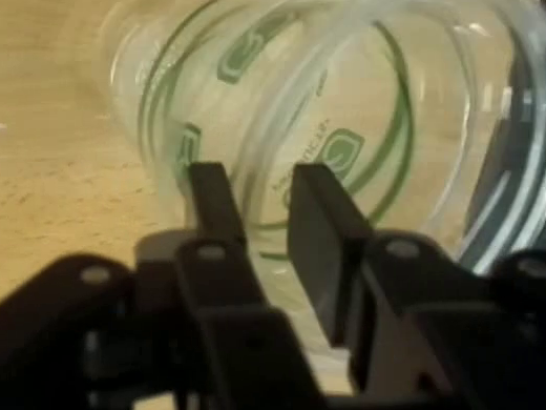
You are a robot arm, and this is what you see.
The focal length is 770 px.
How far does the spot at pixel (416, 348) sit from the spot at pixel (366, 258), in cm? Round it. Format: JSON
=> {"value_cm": 3}
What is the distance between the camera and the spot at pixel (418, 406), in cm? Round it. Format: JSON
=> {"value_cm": 10}
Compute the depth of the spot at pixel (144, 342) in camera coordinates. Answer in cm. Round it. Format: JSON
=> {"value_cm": 12}
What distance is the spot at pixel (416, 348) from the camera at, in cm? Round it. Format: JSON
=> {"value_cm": 10}
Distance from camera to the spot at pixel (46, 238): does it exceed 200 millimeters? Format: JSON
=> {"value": true}
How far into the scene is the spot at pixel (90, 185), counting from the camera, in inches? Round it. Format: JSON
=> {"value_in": 12}
